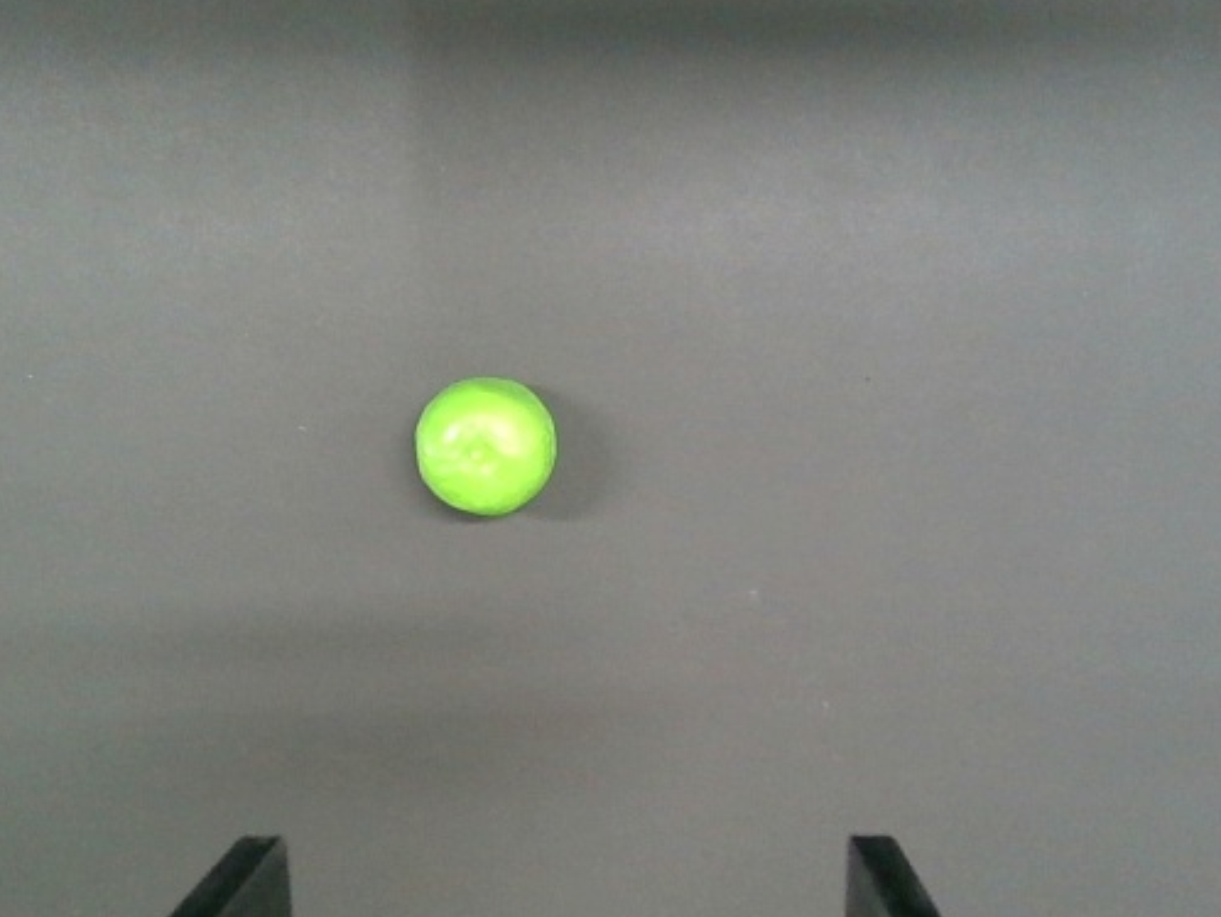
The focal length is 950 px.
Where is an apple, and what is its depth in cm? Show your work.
Position in the image: (486, 445)
Edges: (415, 447), (557, 447)
Apparent size = 557 - 415 = 142 px
Physical size: about 7.7 cm
Distance from the camera = focal length * physical size / apparent size = 950 * 7.7 / 142 = 51.5 cm
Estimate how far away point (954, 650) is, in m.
0.597
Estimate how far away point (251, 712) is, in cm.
60.6
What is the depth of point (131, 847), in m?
0.625
